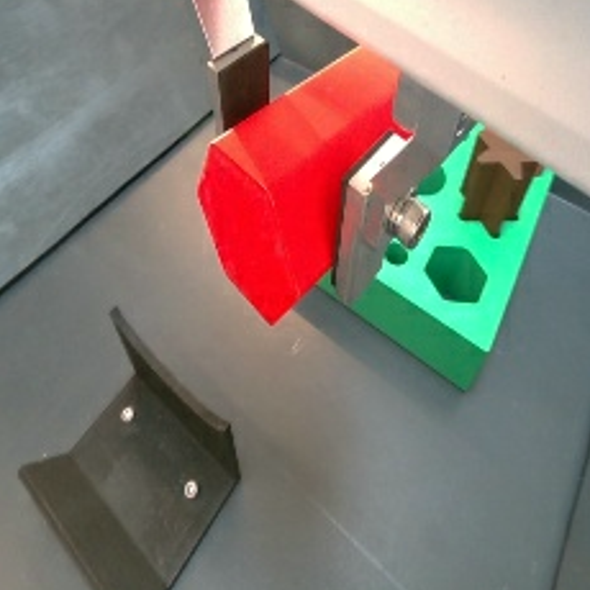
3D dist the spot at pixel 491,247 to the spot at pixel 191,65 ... 41.0 cm
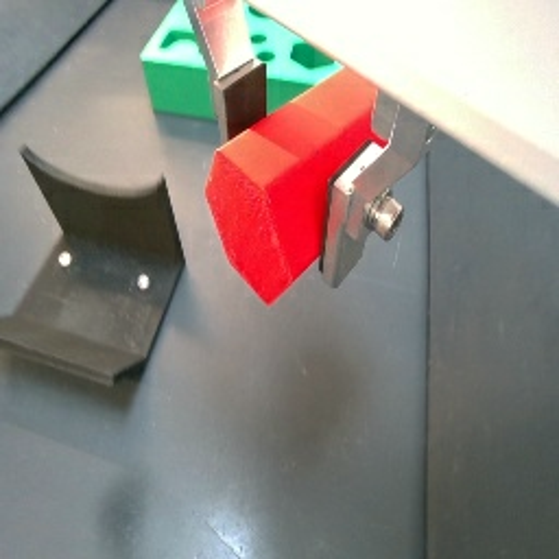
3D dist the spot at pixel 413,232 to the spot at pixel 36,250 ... 35.1 cm
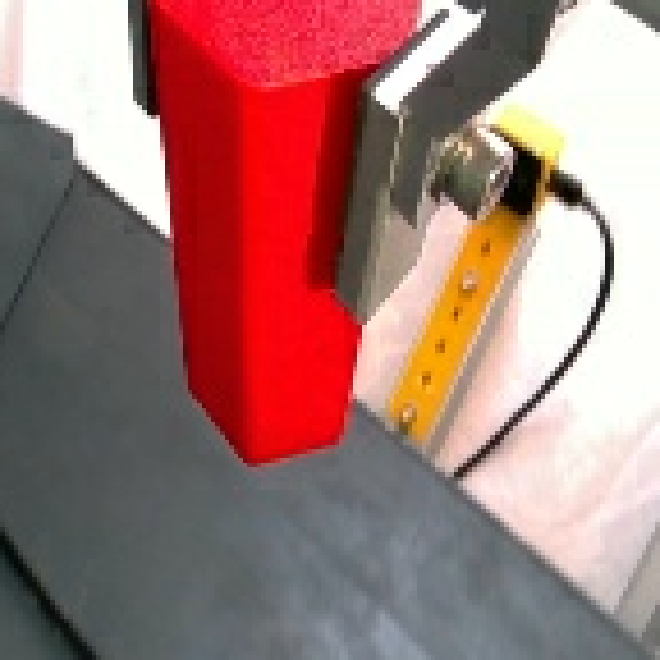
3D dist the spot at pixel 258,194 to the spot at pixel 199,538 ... 30.8 cm
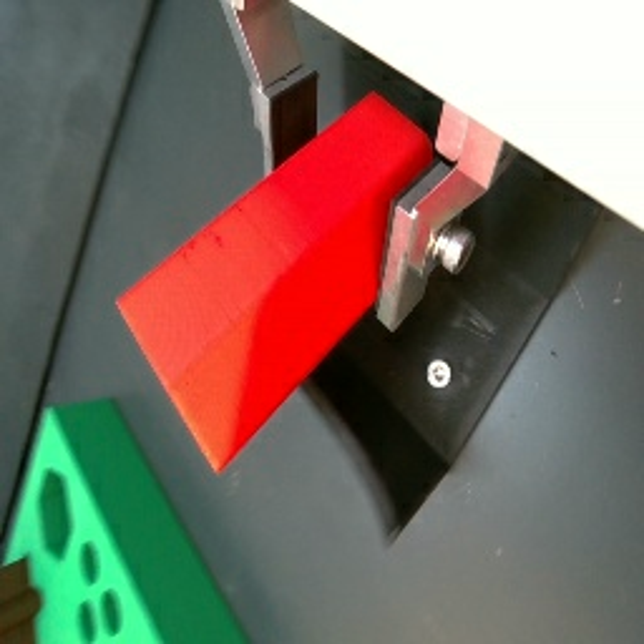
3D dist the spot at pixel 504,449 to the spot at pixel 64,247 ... 37.4 cm
